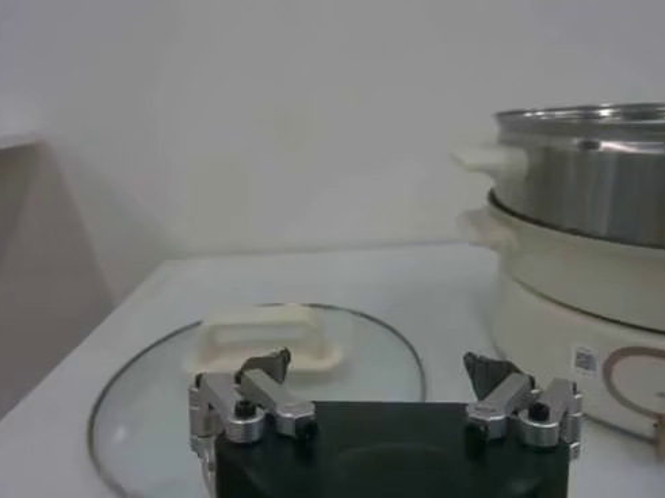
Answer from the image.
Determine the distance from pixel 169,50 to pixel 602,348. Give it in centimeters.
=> That's roughly 63.8 centimeters.
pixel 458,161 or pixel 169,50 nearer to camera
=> Pixel 458,161, I think.
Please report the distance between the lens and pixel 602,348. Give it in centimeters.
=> 29.9 centimeters, roughly.
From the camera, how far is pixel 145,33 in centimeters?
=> Roughly 62.9 centimeters from the viewpoint.
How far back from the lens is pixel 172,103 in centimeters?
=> The depth is 66.2 centimeters.
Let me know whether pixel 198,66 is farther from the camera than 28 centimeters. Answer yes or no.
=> yes
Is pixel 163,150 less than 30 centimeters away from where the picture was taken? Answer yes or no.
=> no
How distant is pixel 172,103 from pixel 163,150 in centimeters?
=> Roughly 7.2 centimeters in a straight line.
